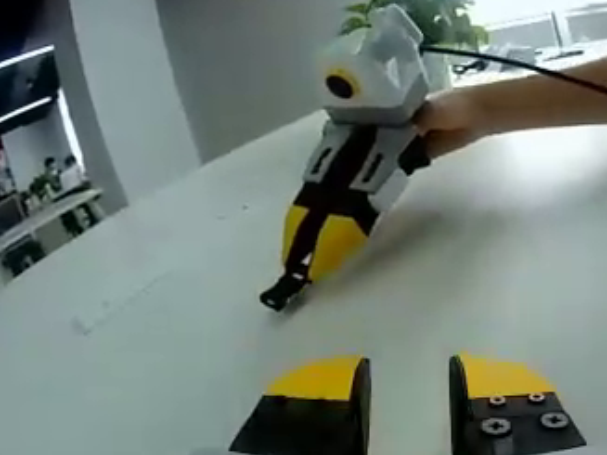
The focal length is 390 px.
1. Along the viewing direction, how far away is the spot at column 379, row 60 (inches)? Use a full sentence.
The image puts the spot at column 379, row 60 at a depth of 9.9 inches.
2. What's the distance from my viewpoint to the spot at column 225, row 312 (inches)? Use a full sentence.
Along the camera's viewing axis, the spot at column 225, row 312 is 11.5 inches out.
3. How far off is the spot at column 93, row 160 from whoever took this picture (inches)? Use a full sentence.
The camera sees the spot at column 93, row 160 at a depth of 107.5 inches.
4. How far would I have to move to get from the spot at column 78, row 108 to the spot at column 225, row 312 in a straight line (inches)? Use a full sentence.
Going straight from the spot at column 78, row 108 to the spot at column 225, row 312 covers 117.7 inches.
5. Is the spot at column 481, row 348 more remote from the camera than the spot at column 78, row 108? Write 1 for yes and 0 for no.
0
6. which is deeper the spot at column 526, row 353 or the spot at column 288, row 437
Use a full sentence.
Of the pair the spot at column 526, row 353 and the spot at column 288, row 437, the one farther out is the spot at column 526, row 353.
